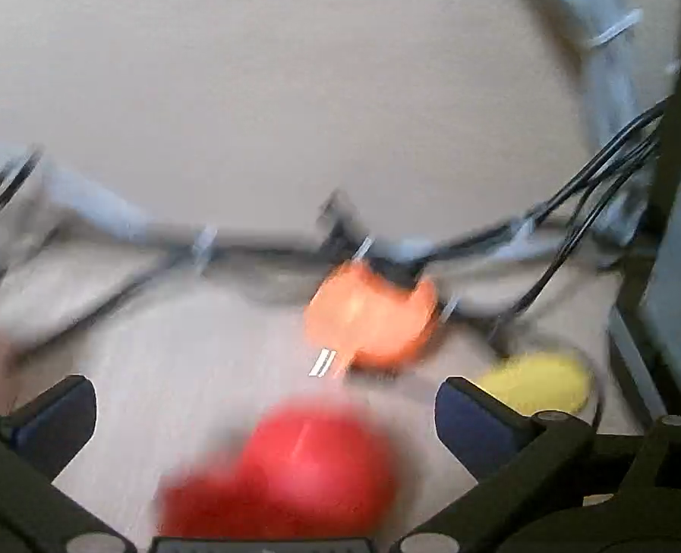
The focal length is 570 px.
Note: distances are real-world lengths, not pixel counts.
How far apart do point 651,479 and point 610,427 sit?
0.556 ft

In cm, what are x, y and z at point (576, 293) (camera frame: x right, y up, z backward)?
(12.8, -1.0, -28.7)

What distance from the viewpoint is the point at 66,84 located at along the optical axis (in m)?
0.248

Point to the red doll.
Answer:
(294, 479)

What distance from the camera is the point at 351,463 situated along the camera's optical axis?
0.158 meters

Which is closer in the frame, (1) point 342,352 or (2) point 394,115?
(1) point 342,352

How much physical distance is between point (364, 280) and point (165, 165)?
0.117 metres

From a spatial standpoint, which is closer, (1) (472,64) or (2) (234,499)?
(2) (234,499)

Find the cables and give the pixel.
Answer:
(581, 232)

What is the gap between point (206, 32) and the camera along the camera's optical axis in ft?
0.780

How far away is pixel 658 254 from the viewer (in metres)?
0.209

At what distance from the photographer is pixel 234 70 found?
248mm

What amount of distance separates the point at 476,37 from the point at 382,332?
14.2 centimetres

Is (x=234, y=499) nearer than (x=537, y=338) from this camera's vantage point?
Yes

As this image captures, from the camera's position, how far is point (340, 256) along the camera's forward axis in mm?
271

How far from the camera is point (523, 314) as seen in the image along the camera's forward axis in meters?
0.274

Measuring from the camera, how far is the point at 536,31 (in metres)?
0.240

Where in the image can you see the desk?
(180, 39)

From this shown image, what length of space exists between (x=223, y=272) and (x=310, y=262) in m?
0.053

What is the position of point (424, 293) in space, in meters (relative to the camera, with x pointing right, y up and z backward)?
(0.036, -0.007, -0.239)
